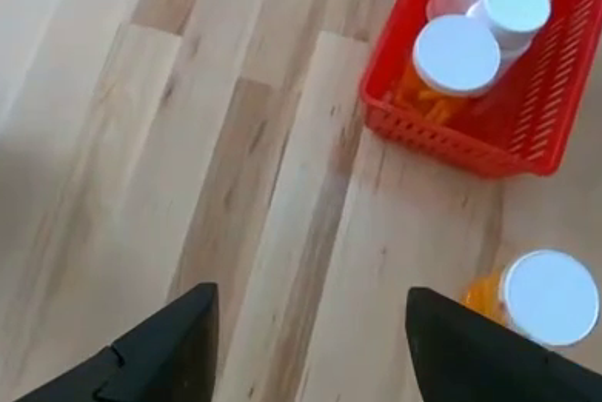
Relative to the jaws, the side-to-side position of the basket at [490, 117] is 5 inches to the right.
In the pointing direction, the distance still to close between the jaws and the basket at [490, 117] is 9 inches.
